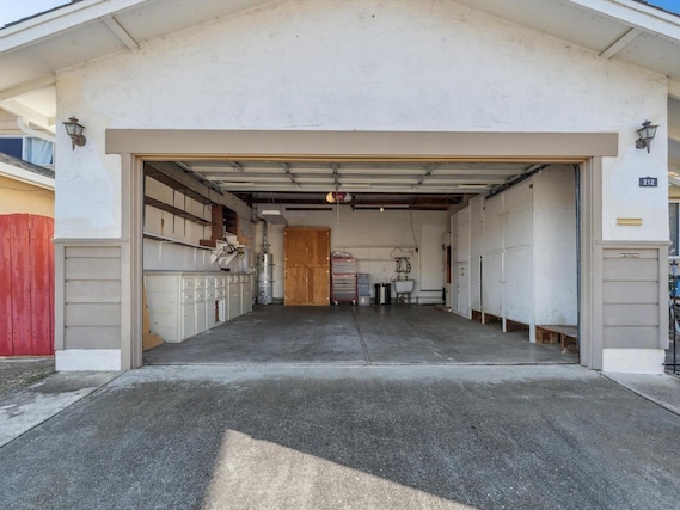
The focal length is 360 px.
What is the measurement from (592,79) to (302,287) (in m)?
9.51

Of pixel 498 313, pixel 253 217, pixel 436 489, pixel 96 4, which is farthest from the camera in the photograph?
pixel 253 217

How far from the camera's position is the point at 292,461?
7.20ft

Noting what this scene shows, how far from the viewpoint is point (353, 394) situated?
3241 millimetres

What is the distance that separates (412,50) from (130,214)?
142 inches

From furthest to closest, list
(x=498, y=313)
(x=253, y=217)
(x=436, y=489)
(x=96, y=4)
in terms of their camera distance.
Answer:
1. (x=253, y=217)
2. (x=498, y=313)
3. (x=96, y=4)
4. (x=436, y=489)

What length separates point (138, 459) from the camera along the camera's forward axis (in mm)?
2233

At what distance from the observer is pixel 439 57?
396cm

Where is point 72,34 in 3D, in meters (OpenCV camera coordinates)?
(-2.64, -2.19, 3.66)

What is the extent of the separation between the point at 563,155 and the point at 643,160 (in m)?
0.86

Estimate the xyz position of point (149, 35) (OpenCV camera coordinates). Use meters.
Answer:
(-2.05, -2.38, 3.97)

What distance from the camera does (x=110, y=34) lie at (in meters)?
3.77

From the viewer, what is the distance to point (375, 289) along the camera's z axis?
12353mm

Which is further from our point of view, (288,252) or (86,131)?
(288,252)

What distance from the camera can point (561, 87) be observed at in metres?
3.91

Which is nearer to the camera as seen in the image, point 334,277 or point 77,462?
point 77,462

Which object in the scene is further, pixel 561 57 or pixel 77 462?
pixel 561 57

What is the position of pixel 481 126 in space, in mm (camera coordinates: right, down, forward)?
(1580, -1442, 3961)

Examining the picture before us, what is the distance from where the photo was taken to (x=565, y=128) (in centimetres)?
392

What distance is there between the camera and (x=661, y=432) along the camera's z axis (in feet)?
8.17

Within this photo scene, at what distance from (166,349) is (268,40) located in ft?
13.7

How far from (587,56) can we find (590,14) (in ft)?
1.75

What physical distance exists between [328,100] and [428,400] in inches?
128
